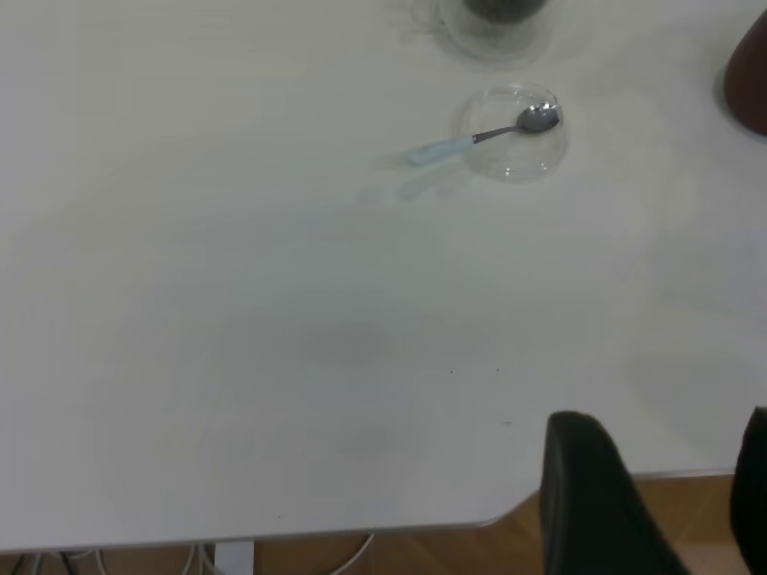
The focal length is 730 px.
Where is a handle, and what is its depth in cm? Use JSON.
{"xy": [438, 150], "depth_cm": 55.4}
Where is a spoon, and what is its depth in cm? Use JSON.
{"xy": [539, 119], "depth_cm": 56.3}
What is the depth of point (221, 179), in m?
0.540
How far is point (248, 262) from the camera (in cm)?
51.2
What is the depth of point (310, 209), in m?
0.531
